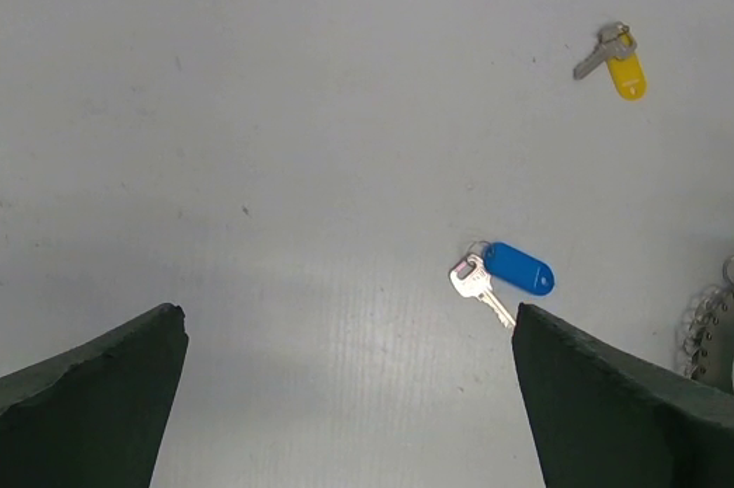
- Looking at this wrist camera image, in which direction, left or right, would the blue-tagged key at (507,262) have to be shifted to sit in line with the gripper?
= left
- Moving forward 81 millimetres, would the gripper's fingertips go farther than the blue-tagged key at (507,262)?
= no
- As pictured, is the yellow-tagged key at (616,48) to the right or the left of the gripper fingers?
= right
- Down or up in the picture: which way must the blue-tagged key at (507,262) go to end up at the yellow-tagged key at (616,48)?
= up
